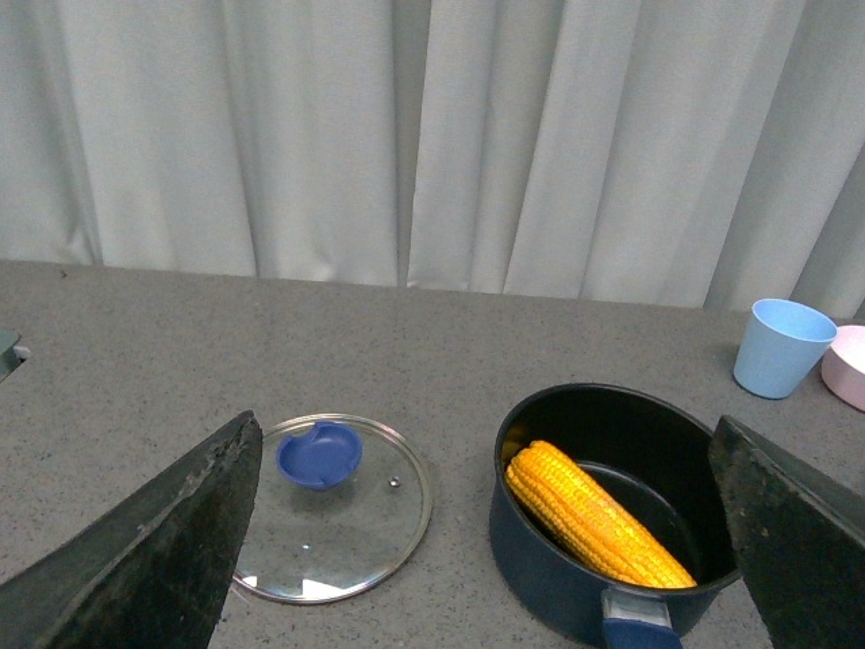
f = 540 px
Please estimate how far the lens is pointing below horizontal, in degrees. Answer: 33
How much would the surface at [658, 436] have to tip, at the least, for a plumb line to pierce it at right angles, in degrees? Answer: 88
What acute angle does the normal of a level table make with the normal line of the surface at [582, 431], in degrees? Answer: 86
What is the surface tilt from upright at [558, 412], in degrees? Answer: 7
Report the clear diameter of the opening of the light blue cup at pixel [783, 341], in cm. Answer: 6.8
